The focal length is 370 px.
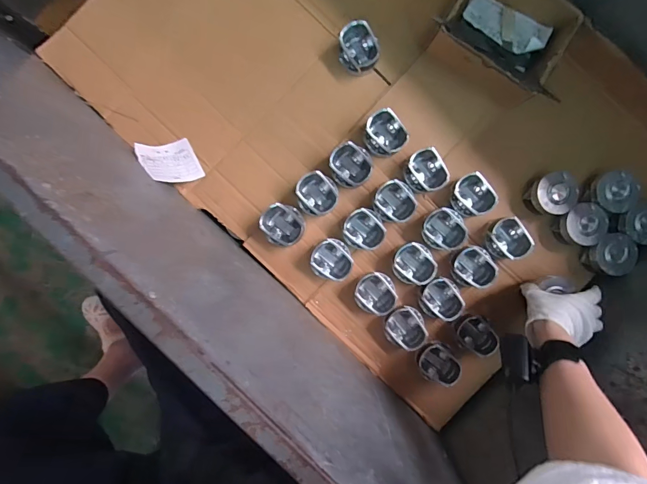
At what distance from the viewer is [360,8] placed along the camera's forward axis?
2.188ft

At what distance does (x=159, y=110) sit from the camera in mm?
695

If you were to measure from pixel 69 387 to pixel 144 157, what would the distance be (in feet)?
1.362

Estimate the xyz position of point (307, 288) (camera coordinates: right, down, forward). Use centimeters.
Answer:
(-3.0, 8.8, 69.8)

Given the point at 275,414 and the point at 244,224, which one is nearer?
the point at 275,414

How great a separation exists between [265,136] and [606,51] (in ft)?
1.912

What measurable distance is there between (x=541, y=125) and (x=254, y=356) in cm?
64.4

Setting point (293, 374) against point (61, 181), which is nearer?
point (61, 181)

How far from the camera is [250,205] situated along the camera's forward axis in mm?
694

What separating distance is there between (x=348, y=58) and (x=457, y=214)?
335 millimetres

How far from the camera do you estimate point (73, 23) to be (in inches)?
26.59

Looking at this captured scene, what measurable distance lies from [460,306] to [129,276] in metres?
0.550

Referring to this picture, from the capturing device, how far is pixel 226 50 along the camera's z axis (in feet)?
2.307

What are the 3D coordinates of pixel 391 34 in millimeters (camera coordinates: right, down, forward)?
(122, -375, 667)

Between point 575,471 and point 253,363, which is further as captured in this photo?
point 253,363

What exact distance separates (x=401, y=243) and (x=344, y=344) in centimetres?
21.8

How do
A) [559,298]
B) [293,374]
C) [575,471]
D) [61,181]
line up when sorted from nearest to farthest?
[575,471] → [61,181] → [293,374] → [559,298]

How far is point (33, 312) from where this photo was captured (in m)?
0.959

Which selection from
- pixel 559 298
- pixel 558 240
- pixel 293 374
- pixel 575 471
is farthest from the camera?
pixel 558 240

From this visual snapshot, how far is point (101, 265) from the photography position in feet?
0.941

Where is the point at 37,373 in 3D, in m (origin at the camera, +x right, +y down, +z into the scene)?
(-0.715, 0.330, 0.924)

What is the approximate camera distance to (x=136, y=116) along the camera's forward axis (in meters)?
0.685

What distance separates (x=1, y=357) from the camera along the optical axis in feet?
3.040
